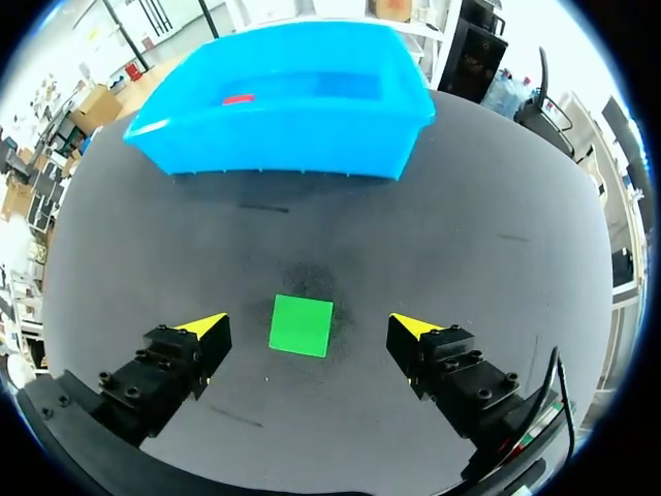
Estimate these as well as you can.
Prompt: Which lies at the greater depth: the green cube at 301,324 or the dark table at 495,268? Answer in a sentence.
Response: The dark table lies farther out.

Prompt: How far do you reckon the green cube at 301,324 is from the dark table at 495,268? Answer in a sentence.
Response: That's roughly 0.145 m.

Prompt: Could you tell me whether the green cube at 301,324 would fit into a gap 0.07 m wide? Reply YES or NO.
Response: YES

Prompt: If I'm looking through this camera, how far away is the blue plastic box at 279,145? Answer in a sentence.
Response: I'd say 0.131 m.

